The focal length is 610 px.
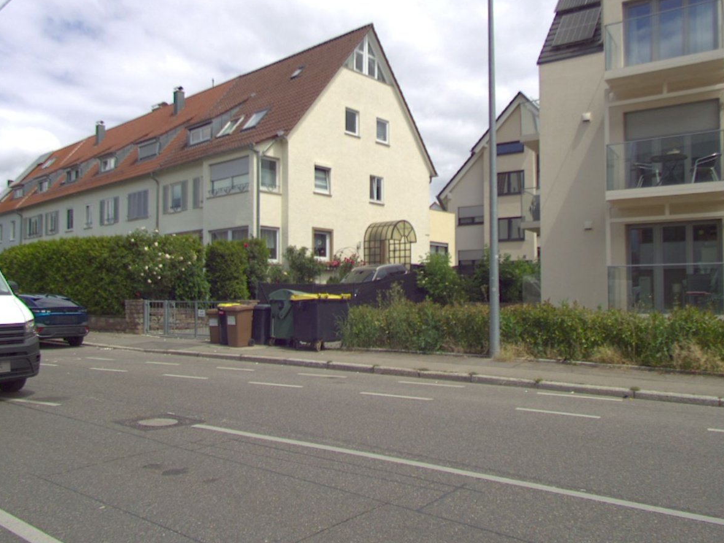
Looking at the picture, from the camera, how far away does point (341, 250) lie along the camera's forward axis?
28.2 metres

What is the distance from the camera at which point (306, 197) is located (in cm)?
2659

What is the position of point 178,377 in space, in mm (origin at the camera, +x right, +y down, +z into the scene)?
(-3311, 1855, 10855)

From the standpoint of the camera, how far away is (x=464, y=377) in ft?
35.4

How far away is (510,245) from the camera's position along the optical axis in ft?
123

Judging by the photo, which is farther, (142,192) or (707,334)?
(142,192)

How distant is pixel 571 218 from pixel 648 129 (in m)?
2.74

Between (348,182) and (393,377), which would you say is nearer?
(393,377)

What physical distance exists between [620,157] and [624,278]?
2.94m

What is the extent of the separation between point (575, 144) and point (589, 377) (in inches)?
313

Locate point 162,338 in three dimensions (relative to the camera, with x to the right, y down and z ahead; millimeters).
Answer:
(-6222, 2031, 18628)

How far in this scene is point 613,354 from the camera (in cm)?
1139

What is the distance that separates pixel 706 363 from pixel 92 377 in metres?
10.5

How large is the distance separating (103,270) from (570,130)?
604 inches

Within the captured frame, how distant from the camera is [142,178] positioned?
33.2m

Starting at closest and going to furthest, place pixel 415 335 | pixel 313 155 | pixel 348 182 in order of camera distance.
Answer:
pixel 415 335
pixel 313 155
pixel 348 182

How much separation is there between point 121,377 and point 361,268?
587 inches

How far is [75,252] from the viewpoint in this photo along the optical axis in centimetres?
2155

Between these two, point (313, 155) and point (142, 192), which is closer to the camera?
point (313, 155)

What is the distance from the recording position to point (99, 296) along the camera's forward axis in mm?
20516

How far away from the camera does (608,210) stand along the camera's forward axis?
15077 millimetres

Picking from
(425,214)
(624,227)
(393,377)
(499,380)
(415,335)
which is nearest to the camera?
(499,380)

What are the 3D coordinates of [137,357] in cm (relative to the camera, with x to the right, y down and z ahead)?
(-547, 203, 1451)
